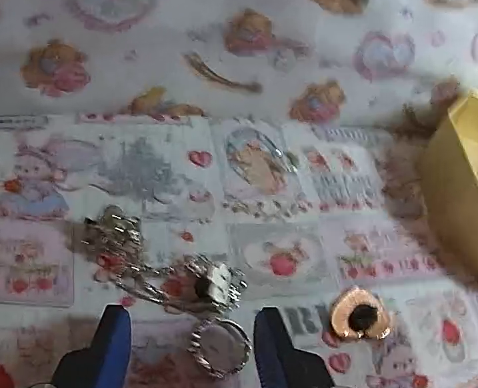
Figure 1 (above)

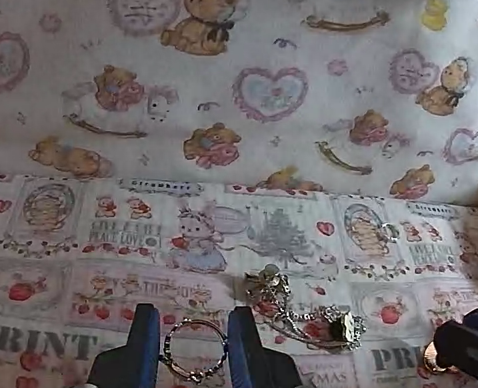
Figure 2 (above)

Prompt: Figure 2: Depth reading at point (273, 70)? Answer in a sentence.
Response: The range from the camera to point (273, 70) is 0.184 metres.

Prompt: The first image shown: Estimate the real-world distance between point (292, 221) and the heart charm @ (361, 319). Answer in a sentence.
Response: A string stretched from point (292, 221) to the heart charm @ (361, 319) would measure 0.051 metres.

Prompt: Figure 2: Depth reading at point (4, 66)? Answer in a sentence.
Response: Point (4, 66) appears at a camera distance of 0.160 metres.

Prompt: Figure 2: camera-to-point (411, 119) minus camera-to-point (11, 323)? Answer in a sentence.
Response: Taking point (11, 323) as the reference, point (411, 119) is farther away by 0.066 metres.

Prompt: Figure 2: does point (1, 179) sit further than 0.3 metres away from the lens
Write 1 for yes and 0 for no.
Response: 0

